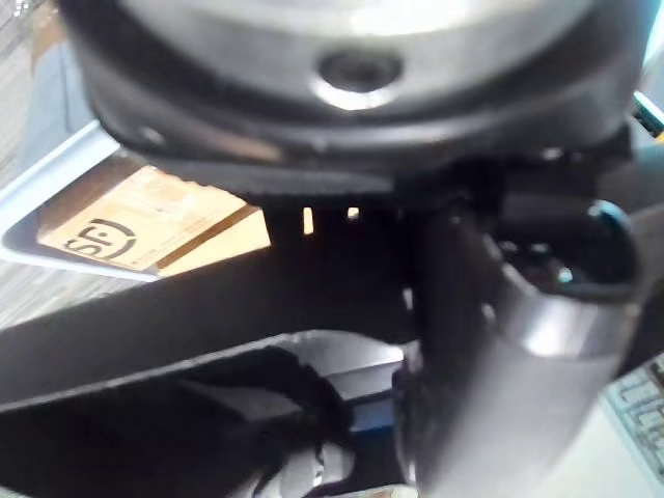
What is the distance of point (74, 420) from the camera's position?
3.19 inches

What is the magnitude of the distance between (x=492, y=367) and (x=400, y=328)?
0.067ft

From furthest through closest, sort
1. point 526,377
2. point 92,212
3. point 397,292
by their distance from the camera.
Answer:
point 92,212
point 397,292
point 526,377

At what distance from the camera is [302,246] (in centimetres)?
7.5

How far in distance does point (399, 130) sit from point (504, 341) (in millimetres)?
34

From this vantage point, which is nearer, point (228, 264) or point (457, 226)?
point (457, 226)

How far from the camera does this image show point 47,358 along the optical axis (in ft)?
0.224

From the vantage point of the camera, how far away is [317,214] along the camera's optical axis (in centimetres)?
7.7

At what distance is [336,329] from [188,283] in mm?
38

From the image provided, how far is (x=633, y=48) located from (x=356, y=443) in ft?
0.511

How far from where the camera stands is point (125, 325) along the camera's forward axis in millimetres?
70

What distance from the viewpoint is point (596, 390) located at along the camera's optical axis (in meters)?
0.045

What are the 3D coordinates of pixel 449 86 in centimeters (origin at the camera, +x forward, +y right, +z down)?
(4.3, 1.4, -2.5)

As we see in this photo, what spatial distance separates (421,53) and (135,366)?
0.078 metres

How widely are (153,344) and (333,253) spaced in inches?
1.75

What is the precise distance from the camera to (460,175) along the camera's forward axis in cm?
5.0

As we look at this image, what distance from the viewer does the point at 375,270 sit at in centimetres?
7.0

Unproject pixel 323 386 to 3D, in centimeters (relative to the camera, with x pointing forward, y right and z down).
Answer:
(12.2, -0.9, 4.8)

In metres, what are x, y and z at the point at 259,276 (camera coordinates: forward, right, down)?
(0.072, -0.020, 0.002)

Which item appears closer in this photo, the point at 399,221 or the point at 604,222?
the point at 604,222

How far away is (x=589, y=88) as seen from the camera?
0.042 meters

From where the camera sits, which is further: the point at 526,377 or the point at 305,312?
the point at 305,312

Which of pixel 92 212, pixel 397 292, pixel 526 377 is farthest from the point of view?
pixel 92 212
